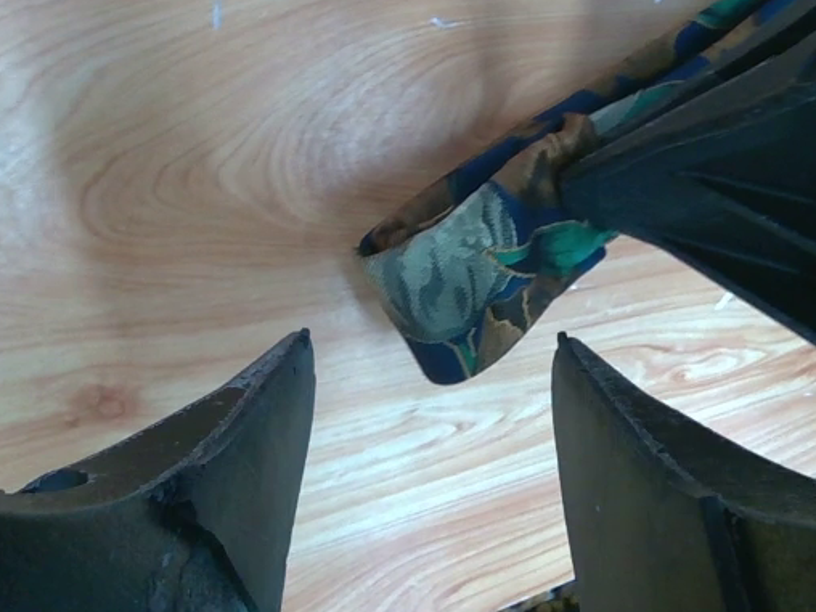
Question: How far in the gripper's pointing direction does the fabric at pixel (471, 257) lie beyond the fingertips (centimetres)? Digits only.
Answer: 2.7

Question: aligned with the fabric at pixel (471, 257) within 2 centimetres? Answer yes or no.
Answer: Yes.

